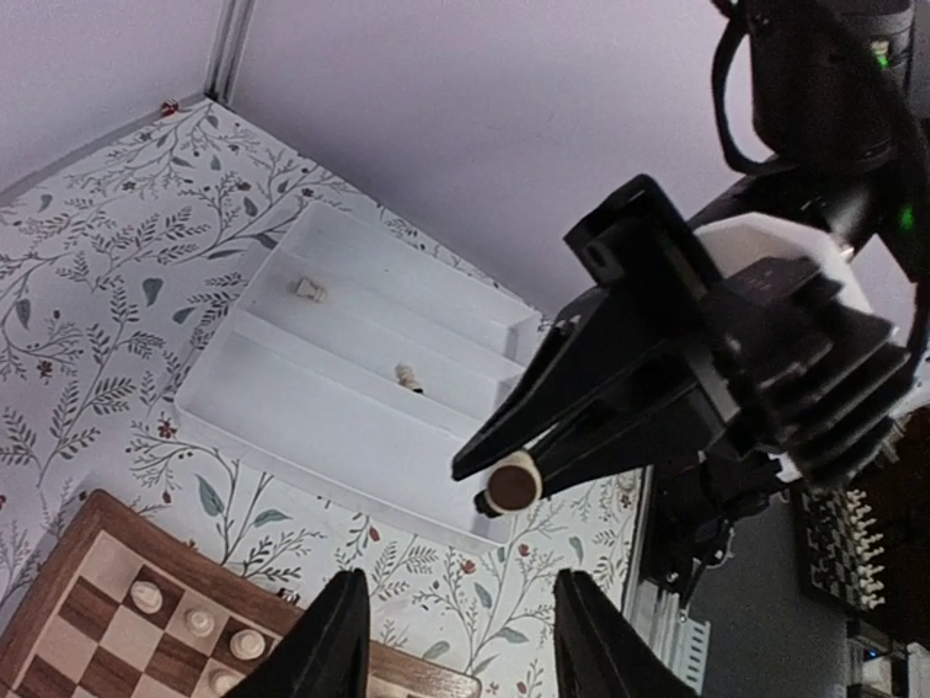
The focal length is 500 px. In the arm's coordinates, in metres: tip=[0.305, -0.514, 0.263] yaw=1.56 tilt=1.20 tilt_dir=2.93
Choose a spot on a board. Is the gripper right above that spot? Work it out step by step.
Board: at (79, 640)
Where the gripper would land: (282, 649)
Offset right in the picture ≈ -0.126 m
Offset up in the picture ≈ -0.027 m
Picture right, in the arm's axes = (cos(yaw), sin(yaw)) = (cos(1.56), sin(1.56)) = (0.011, 1.000)
Picture up, in the arm's axes = (-sin(yaw), cos(yaw)) = (-1.000, 0.011)
Move = offset right · picture right + offset up · picture up = -0.126 · (0.011, 1.000) + (-0.027) · (-1.000, 0.011) = (0.026, -0.126) m
Target = tip + move = (0.305, -0.514) + (0.026, -0.126) = (0.331, -0.640) m
Length of the move = √(0.026² + (-0.126)²) = 0.129 m
Lined up (within 0.02 m)? 0.129 ≥ 0.02, so no
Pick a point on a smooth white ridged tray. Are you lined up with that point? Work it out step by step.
Smooth white ridged tray: at (292, 388)
Where the gripper would land: (282, 649)
Offset right in the picture ≈ -0.025 m, ignoring height (the point only appears right of the landing spot because of the viewpoint)
Offset up in the picture ≈ 0.198 m
Picture right, in the arm's axes = (cos(yaw), sin(yaw)) = (cos(1.56), sin(1.56)) = (0.011, 1.000)
Picture up, in the arm's axes = (-sin(yaw), cos(yaw)) = (-1.000, 0.011)
Move = offset right · picture right + offset up · picture up = -0.025 · (0.011, 1.000) + 0.198 · (-1.000, 0.011) = (-0.198, -0.023) m
Target = tip + move = (0.305, -0.514) + (-0.198, -0.023) = (0.107, -0.537) m
Length of the move = √((-0.198)² + (-0.023)²) = 0.199 m
Lined up (within 0.02 m)? 0.199 ≥ 0.02, so no
